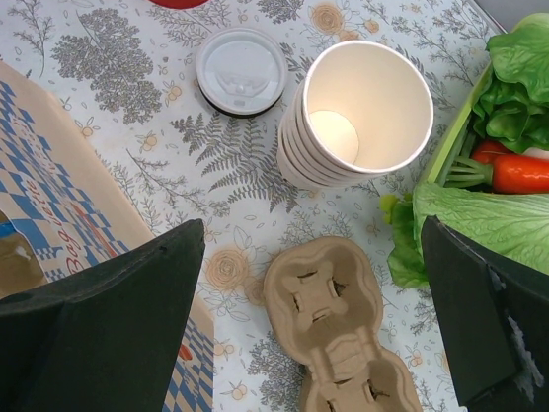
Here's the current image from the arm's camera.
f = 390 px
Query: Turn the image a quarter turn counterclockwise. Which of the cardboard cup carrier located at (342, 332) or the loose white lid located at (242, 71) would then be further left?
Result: The loose white lid
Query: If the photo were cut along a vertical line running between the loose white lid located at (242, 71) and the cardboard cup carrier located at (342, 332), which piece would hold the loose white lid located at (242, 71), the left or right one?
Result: Left
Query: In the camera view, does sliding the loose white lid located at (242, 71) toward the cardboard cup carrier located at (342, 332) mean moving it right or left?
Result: Right
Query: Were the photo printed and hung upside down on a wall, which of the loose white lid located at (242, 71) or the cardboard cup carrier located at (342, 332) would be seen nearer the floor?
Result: The loose white lid
